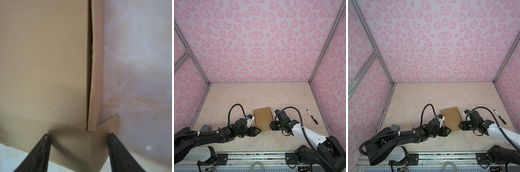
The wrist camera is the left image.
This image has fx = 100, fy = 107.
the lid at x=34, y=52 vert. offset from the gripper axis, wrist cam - Up: 66 millimetres.
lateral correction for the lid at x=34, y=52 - Left.
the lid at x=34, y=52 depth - 96 millimetres.
